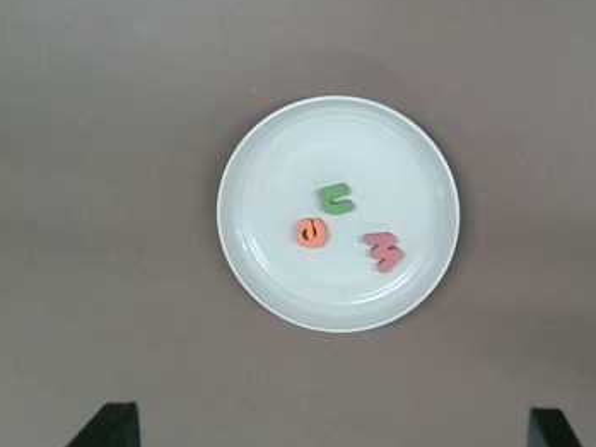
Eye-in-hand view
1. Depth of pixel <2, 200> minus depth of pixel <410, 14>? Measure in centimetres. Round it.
10
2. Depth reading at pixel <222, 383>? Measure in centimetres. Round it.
62
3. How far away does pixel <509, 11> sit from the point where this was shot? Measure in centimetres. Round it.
51
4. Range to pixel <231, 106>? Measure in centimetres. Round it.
56
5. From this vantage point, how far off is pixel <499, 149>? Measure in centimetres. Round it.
53
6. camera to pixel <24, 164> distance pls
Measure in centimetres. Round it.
60
